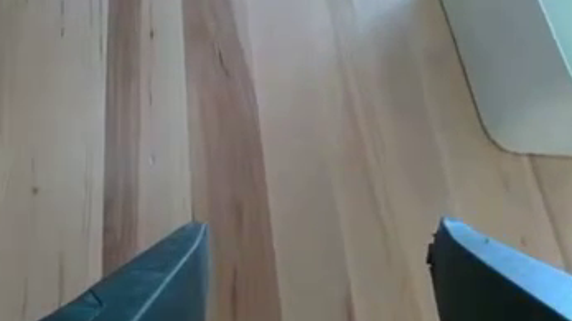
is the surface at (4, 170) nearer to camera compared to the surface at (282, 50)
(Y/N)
Y
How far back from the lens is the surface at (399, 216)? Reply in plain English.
Estimated at 33.1 centimeters.
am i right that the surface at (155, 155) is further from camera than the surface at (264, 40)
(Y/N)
N
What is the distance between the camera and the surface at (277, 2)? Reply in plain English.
Close to 36.5 centimeters.
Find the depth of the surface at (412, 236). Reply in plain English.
32.9 centimeters, roughly.
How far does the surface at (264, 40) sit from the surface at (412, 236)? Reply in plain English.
~15.5 centimeters
